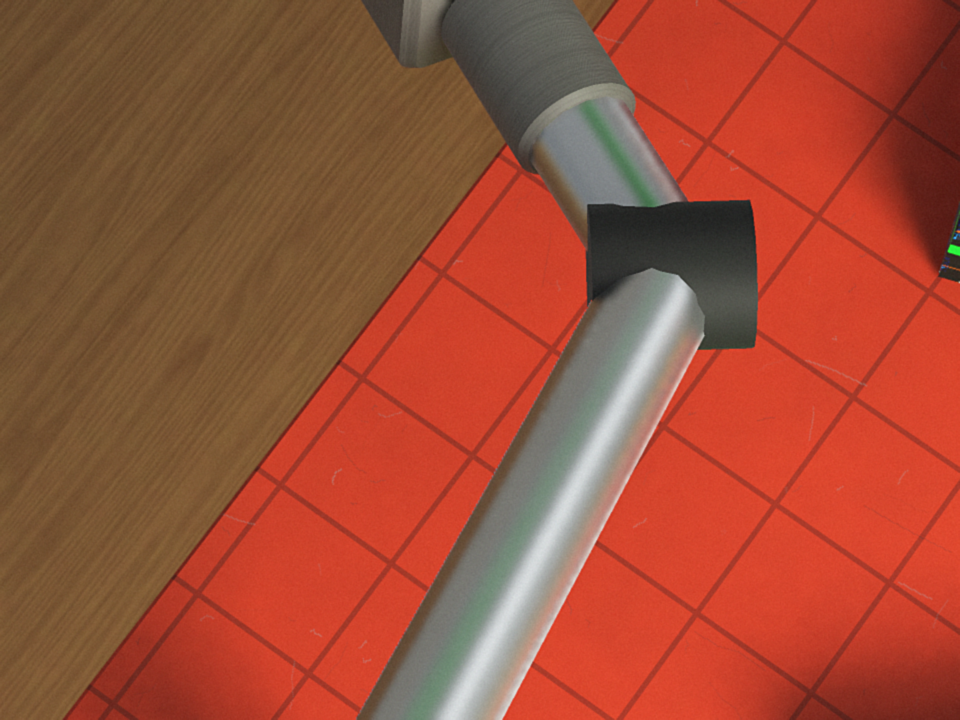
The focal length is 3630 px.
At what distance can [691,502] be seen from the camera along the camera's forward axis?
5.162ft

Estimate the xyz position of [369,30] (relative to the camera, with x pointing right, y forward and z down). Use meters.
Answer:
(-0.075, 2.457, -0.223)

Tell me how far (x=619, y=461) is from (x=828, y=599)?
13.70 inches

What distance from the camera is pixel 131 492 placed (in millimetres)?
2366

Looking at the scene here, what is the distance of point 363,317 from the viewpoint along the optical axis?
7.874 ft

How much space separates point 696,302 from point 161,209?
1175mm

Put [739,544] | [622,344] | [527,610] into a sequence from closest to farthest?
1. [527,610]
2. [622,344]
3. [739,544]

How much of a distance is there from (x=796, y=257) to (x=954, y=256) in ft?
0.242

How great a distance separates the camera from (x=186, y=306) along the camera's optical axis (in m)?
2.402

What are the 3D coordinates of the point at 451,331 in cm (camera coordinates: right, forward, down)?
(-1.3, 159.5, -1.3)

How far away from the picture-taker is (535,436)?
1.230 m

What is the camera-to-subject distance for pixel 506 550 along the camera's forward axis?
1.192 meters

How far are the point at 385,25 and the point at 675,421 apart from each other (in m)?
0.279

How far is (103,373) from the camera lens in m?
2.389

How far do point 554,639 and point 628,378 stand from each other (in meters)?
0.327

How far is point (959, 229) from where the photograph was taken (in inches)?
61.02

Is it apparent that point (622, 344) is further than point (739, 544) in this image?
No

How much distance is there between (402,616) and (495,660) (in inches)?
15.52

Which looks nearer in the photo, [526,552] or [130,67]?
[526,552]

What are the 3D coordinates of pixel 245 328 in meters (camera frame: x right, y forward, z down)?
(-0.155, 2.398, -0.021)

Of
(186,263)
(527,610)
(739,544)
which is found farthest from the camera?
(186,263)

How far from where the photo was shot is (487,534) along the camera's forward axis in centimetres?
119.8

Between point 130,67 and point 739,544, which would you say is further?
point 130,67
